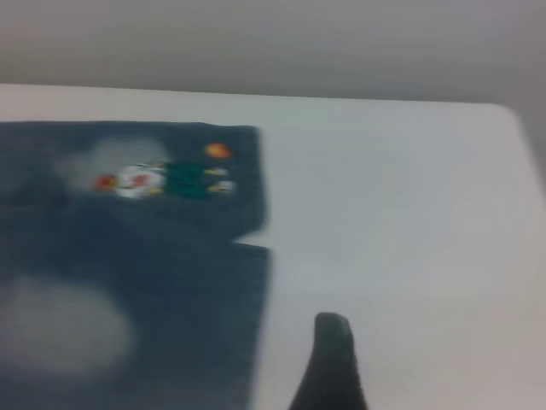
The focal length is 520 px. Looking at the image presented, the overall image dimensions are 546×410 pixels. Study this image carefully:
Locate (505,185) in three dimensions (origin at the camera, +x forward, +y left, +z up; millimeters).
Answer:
(617, -279, 28)

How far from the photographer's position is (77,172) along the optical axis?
62.9 cm

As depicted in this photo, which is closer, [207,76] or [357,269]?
[357,269]

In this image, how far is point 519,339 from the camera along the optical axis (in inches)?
19.46

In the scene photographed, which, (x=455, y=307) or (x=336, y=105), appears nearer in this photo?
(x=455, y=307)

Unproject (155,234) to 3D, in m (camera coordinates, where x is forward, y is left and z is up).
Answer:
(0.570, 0.124, -0.028)

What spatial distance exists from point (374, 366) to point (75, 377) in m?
0.440

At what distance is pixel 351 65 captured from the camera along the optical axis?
0.720 m

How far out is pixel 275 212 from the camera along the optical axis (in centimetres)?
59.4

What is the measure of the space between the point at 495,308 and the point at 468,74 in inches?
13.89

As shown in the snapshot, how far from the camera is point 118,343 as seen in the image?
492 mm

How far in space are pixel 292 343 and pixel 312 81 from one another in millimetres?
405

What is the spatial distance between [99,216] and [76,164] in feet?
0.309

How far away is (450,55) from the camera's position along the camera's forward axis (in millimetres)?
698

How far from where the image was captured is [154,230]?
1.880ft

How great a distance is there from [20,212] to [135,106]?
210 millimetres

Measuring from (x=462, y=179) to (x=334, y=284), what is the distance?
0.218 meters

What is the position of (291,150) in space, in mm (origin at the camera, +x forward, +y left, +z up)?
(657, -29, 74)

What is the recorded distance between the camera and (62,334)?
499 mm

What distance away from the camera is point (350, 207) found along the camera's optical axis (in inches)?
23.52

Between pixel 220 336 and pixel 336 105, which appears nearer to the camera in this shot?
pixel 220 336
